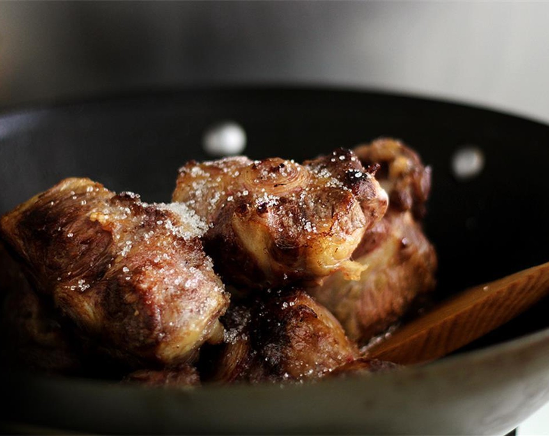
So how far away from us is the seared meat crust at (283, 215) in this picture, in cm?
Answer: 31.9
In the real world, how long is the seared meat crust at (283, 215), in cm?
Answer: 7.0
